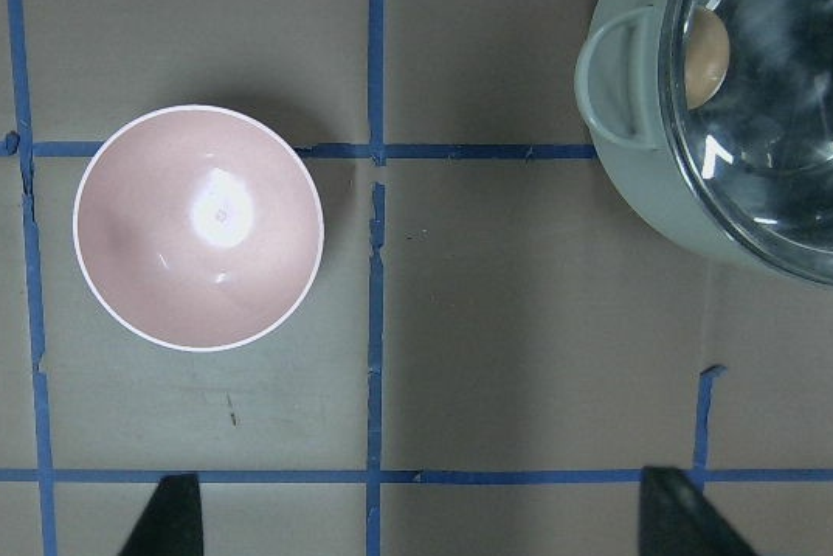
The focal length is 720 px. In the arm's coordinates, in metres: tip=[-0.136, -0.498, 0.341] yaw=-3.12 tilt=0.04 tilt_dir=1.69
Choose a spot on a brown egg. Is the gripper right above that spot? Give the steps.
Brown egg: at (708, 47)
Spot straight below the gripper: (375, 242)
Gap right in the picture ≈ 0.188 m
Gap up in the picture ≈ 0.123 m
Picture right, in the arm's axes = (cos(yaw), sin(yaw)) = (cos(-3.12), sin(-3.12)) = (-1.000, -0.022)
Picture up, in the arm's axes = (-sin(yaw), cos(yaw)) = (0.022, -1.000)
Move = gap right × picture right + gap up × picture up = 0.188 × (-1.000, -0.022) + 0.123 × (0.022, -1.000) = (-0.185, -0.127) m
Goal = tip + move = (-0.136, -0.498) + (-0.185, -0.127) = (-0.321, -0.625) m
Length of the move = √((-0.185)² + (-0.127)²) = 0.224 m
Lined up (within 0.02 m)? 0.224 ≥ 0.02, so no
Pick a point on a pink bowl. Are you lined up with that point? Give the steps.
Pink bowl: at (197, 221)
Spot straight below the gripper: (375, 242)
Gap right in the picture ≈ -0.122 m
Gap up in the picture ≈ 0.017 m
Picture right, in the arm's axes = (cos(yaw), sin(yaw)) = (cos(-3.12), sin(-3.12)) = (-1.000, -0.022)
Picture up, in the arm's axes = (-sin(yaw), cos(yaw)) = (0.022, -1.000)
Move = gap right × picture right + gap up × picture up = -0.122 × (-1.000, -0.022) + 0.017 × (0.022, -1.000) = (0.122, -0.014) m
Goal = tip + move = (-0.136, -0.498) + (0.122, -0.014) = (-0.014, -0.512) m
Length of the move = √(0.122² + (-0.014)²) = 0.123 m
Lined up (within 0.02 m)? 0.123 ≥ 0.02, so no
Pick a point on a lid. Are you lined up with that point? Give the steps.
Lid: at (756, 28)
Spot straight below the gripper: (375, 242)
Gap right in the picture ≈ 0.236 m
Gap up in the picture ≈ 0.138 m
Picture right, in the arm's axes = (cos(yaw), sin(yaw)) = (cos(-3.12), sin(-3.12)) = (-1.000, -0.022)
Picture up, in the arm's axes = (-sin(yaw), cos(yaw)) = (0.022, -1.000)
Move = gap right × picture right + gap up × picture up = 0.236 × (-1.000, -0.022) + 0.138 × (0.022, -1.000) = (-0.233, -0.143) m
Goal = tip + move = (-0.136, -0.498) + (-0.233, -0.143) = (-0.369, -0.641) m
Length of the move = √((-0.233)² + (-0.143)²) = 0.273 m
Lined up (within 0.02 m)? 0.273 ≥ 0.02, so no
